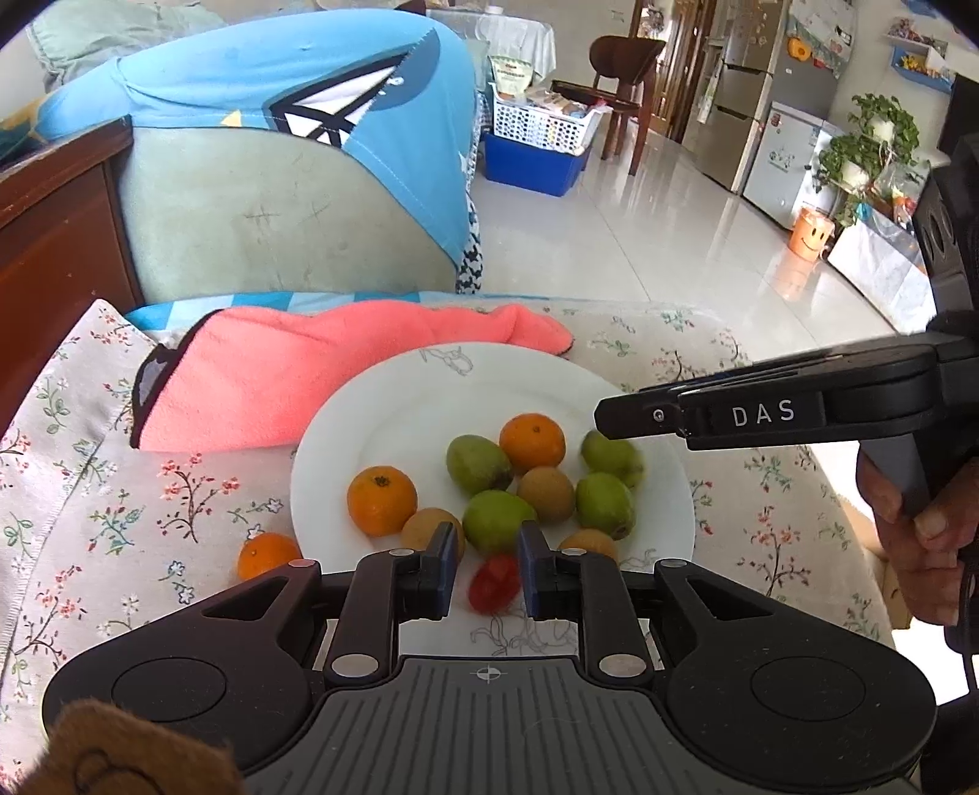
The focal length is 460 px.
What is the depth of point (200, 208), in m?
0.302
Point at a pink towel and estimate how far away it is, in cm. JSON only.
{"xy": [249, 377], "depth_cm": 23.8}
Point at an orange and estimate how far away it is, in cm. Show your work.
Location: (382, 498)
Endpoints: (382, 466), (382, 536)
Span in pixels = 536 - 466 = 70 px
Real span ≈ 3.1 cm
Depth = focal length * real span / span in pixels = 460 * 3.1 / 70 = 20.4 cm
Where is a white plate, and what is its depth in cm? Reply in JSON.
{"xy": [399, 415], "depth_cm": 25.4}
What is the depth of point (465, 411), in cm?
26.6
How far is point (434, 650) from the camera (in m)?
0.162
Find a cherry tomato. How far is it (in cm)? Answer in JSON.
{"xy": [494, 586], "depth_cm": 17.9}
